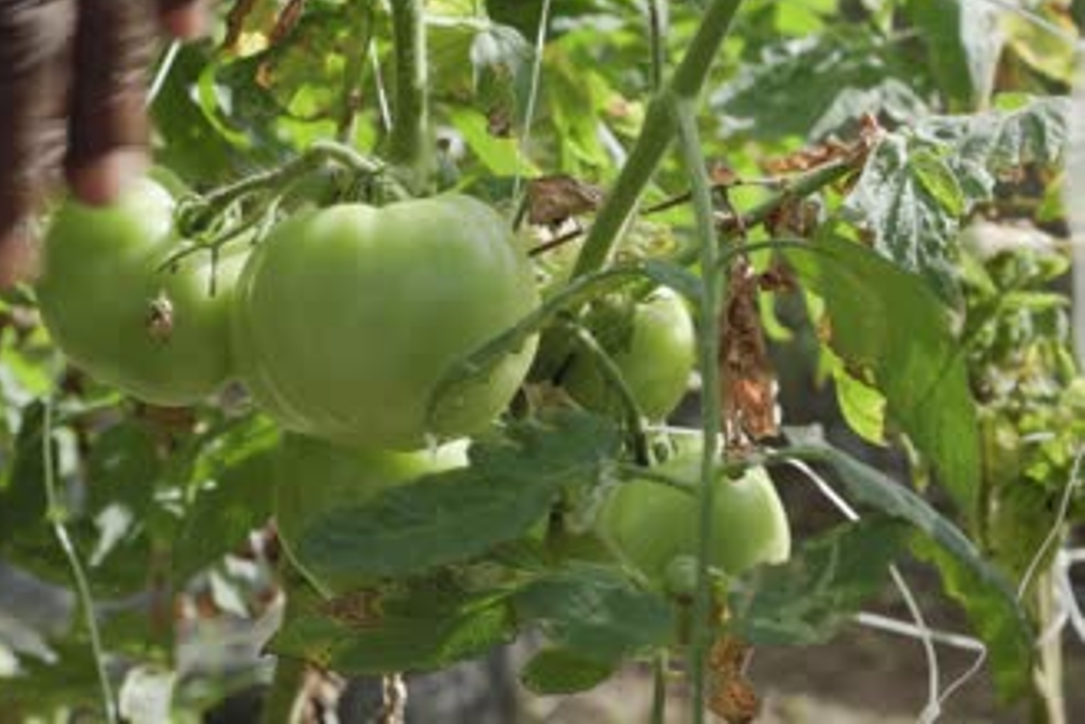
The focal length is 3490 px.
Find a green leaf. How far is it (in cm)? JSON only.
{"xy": [461, 504], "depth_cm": 85.3}
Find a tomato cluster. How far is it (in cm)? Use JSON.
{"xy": [385, 355], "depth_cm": 89.2}
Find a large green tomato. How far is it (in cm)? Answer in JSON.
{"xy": [382, 319], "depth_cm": 89.4}
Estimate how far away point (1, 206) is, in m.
0.652
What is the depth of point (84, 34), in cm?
65.2
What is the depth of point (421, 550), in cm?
84.1
